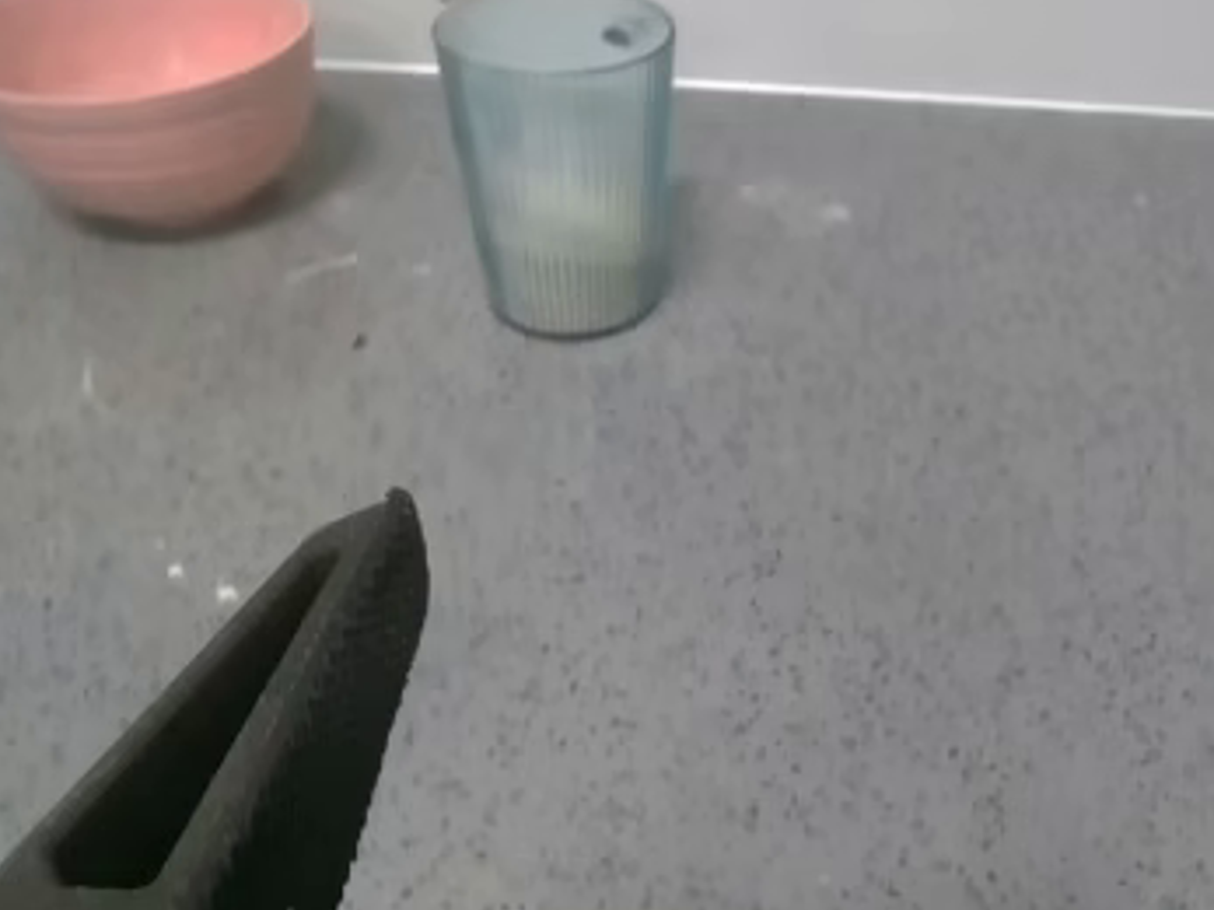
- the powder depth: 40.4 centimetres
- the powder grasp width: 6.4 centimetres
